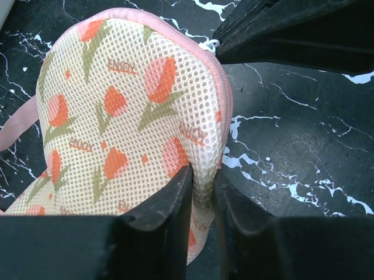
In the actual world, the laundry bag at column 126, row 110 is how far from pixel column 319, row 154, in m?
Approximately 0.192 metres.

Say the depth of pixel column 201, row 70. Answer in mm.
I'd say 128 millimetres.

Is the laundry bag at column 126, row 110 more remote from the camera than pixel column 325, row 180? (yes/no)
No.

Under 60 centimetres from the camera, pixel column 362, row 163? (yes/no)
Yes.

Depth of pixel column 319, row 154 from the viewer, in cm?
Depth: 24.3 centimetres.

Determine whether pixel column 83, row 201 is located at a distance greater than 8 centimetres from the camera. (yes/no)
Yes.

